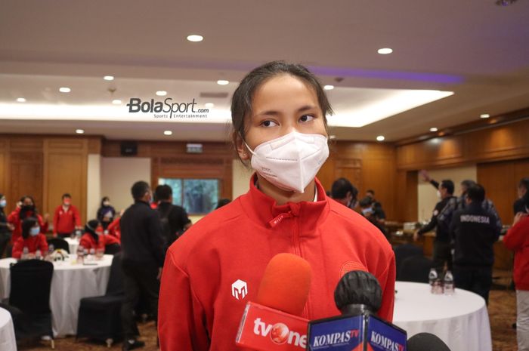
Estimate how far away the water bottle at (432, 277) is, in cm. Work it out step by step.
Endpoints: (432, 267), (432, 286)
True size ≈ 15.1 cm
Apparent size = 286 - 267 = 19 px
Focal length ≈ 530 px
Depth = focal length × true size / apparent size = 530 × 15.1 / 19 = 421.2 cm
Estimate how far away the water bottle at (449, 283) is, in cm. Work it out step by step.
Endpoints: (449, 270), (448, 294)
True size ≈ 19.1 cm
Apparent size = √((449 - 448)² + (294 - 270)²) = 24 px
Depth = focal length × true size / apparent size = 530 × 19.1 / 24 = 421.8 cm
